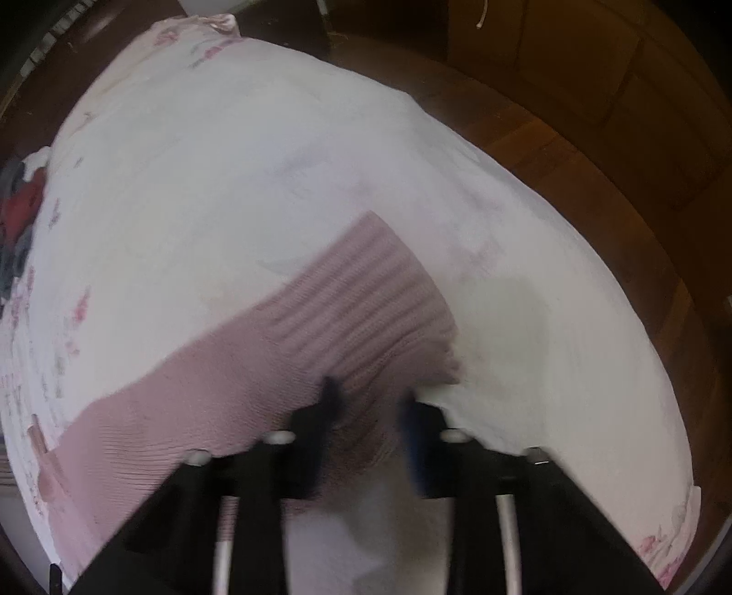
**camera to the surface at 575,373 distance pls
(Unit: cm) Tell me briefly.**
Roughly 10.8 cm from the viewpoint.

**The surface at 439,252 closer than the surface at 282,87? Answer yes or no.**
Yes.

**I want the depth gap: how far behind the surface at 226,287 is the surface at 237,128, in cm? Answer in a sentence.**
The surface at 237,128 is farther by 2.9 cm.

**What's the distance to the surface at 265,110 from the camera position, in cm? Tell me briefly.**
Depth: 15.7 cm.

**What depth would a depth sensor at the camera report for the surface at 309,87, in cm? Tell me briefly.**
Around 16.1 cm.

